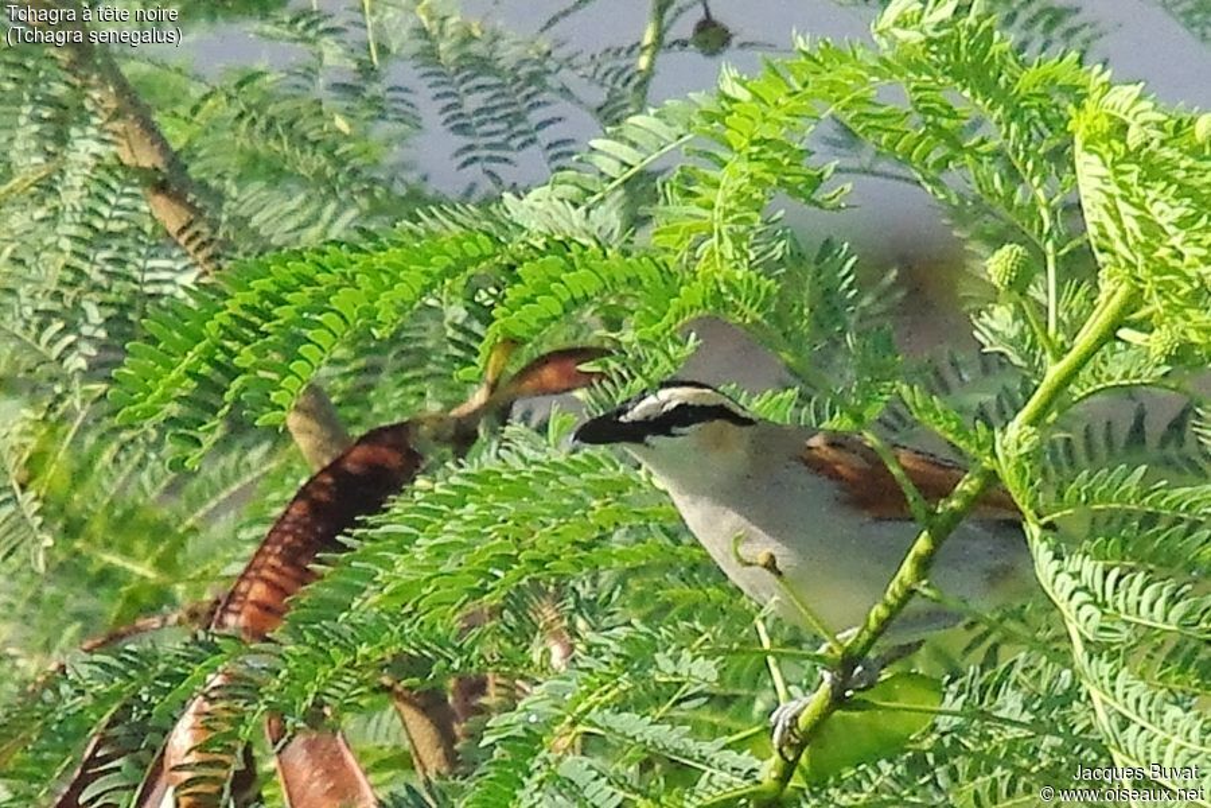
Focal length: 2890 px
(1) i need the depth for the bird
Solution: 32 inches
